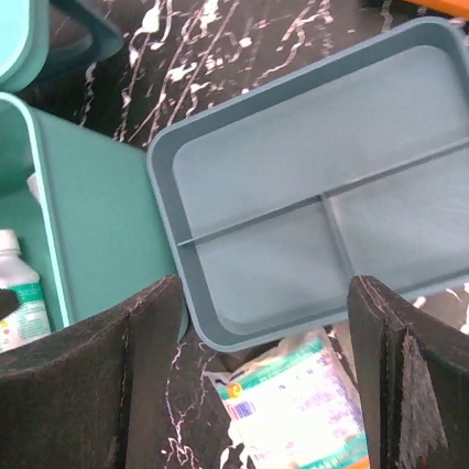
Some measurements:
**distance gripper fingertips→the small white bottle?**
My estimate: 0.259 m.

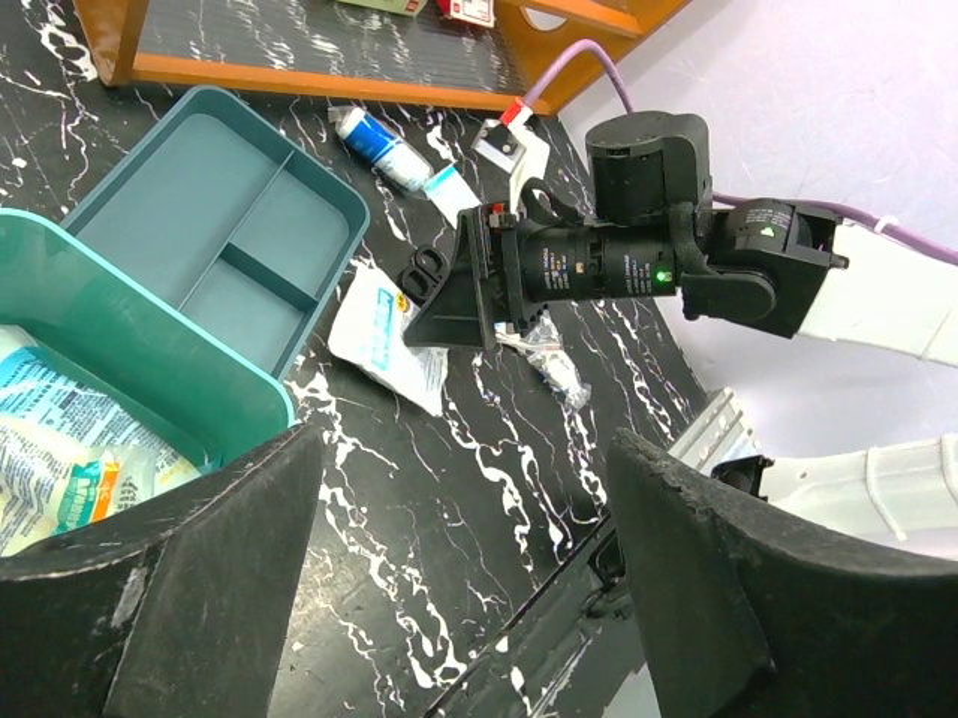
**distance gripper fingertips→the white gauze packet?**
My estimate: 0.314 m.

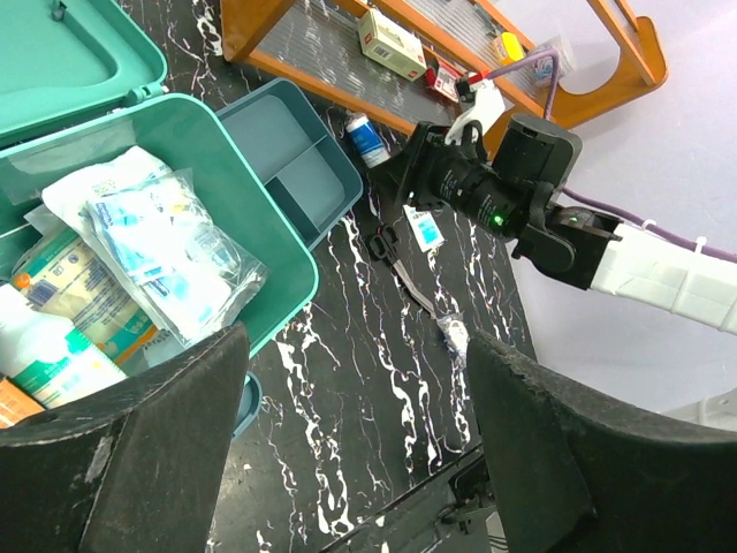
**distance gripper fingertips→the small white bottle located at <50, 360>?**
My estimate: 0.214 m.

